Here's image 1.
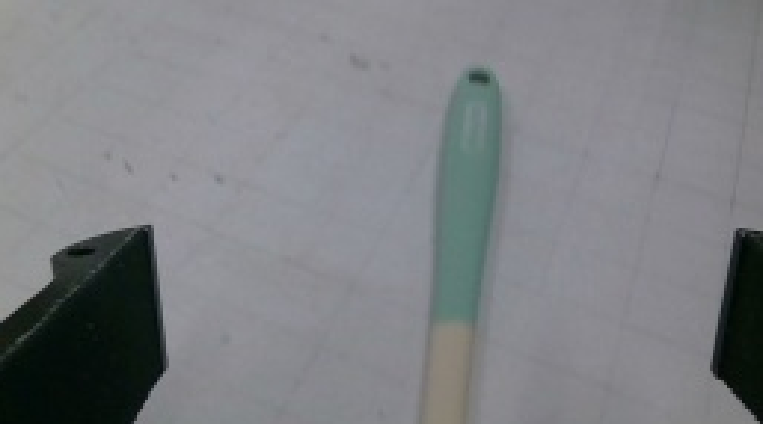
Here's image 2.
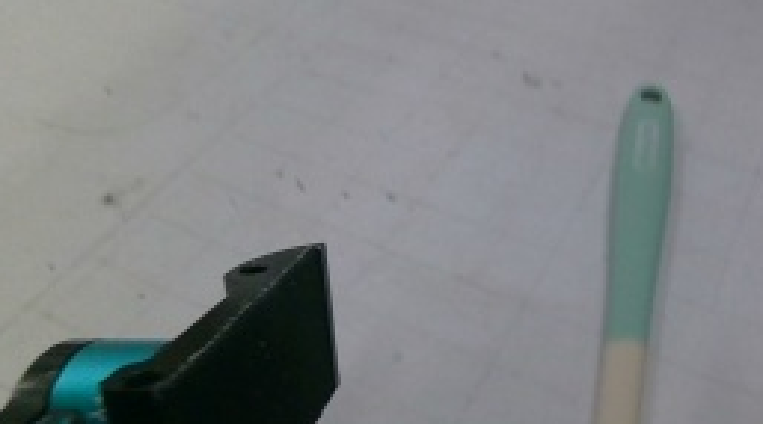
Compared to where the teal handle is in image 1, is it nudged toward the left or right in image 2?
right
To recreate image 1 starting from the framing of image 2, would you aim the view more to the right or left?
right
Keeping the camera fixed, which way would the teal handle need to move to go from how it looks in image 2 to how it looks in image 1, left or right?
left
